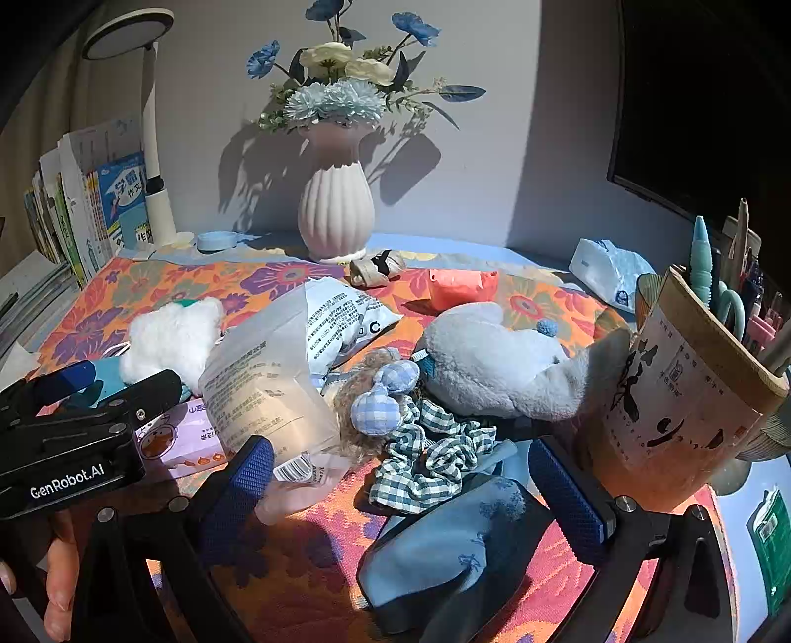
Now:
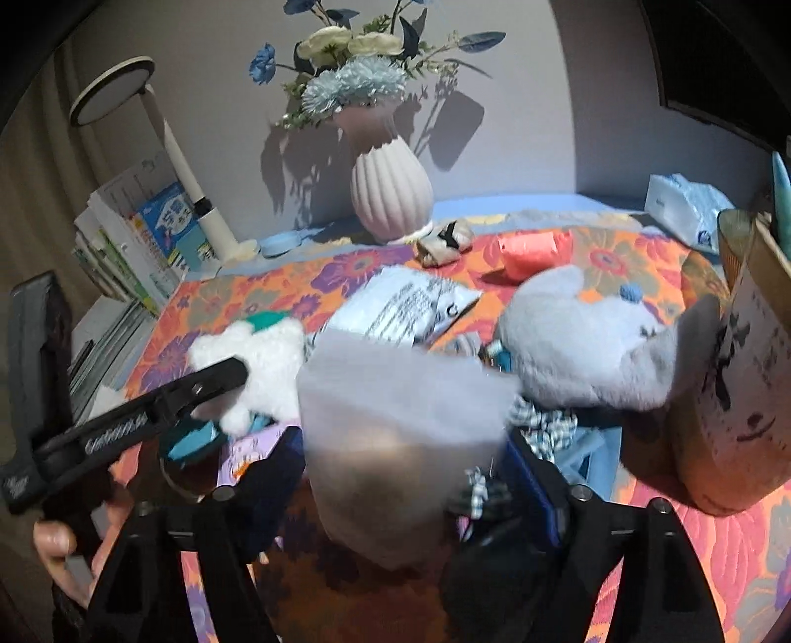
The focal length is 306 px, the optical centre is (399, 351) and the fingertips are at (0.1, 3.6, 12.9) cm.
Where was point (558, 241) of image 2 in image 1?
[485, 279]
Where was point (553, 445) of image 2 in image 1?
[475, 447]
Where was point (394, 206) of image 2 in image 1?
[336, 225]
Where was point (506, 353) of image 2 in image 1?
[431, 360]
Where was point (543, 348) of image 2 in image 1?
[467, 357]
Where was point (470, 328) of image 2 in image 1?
[391, 345]
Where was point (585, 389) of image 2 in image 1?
[502, 397]
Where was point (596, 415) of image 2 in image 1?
[509, 428]
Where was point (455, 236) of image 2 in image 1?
[387, 262]
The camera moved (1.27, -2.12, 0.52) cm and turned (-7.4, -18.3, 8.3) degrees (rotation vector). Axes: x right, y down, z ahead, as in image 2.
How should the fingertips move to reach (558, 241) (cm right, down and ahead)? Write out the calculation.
In image 1: (485, 279)
Lens distortion: too large to triangulate
Depth: about 18.9 cm
Right of the camera: about 11.5 cm
Down from the camera: about -8.0 cm
Offset = (right, down, depth) - fingertips = (11.5, -8.0, 18.9) - (0.1, 3.6, 12.9) = (11.4, -11.6, 6.0) cm
Would closing now pinch that exact spot? no
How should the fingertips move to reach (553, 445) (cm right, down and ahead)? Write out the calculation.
In image 1: (475, 447)
Lens distortion: too large to triangulate
Depth: about 12.2 cm
Right of the camera: about 7.0 cm
Down from the camera: about 4.3 cm
Offset = (right, down, depth) - fingertips = (7.0, 4.3, 12.2) - (0.1, 3.6, 12.9) = (6.9, 0.7, -0.7) cm
Would closing now pinch that exact spot? no
